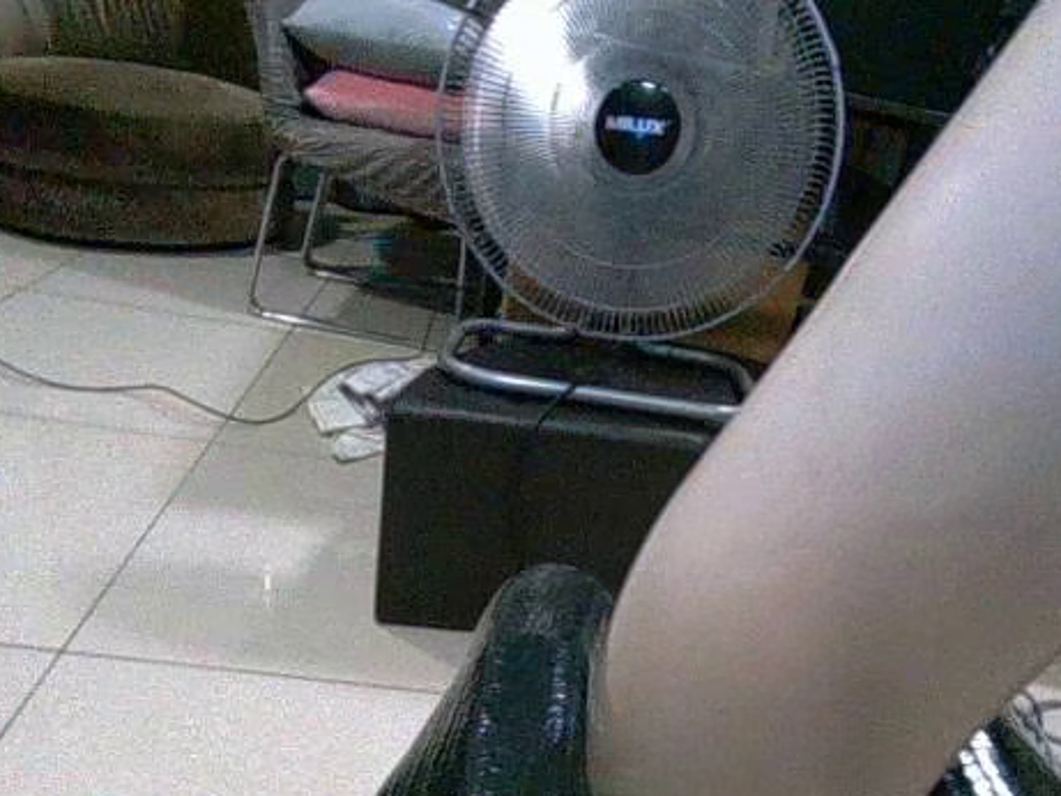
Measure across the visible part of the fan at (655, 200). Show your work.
Physical size ~ 40.5 cm
Edges: (447, 200), (827, 200)
Size in pixels = 827 - 447 = 380 px
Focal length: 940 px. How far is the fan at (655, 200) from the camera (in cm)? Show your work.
Depth = focal length * physical size / size in pixels = 940 * 40.5 / 380 = 100.2 cm
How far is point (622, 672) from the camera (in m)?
0.062
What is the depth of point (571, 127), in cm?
96.5
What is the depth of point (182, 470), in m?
1.300
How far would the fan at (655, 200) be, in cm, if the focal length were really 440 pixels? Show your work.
Depth = focal length * physical size / size in pixels = 440 * 40.5 / 380 = 46.9 cm
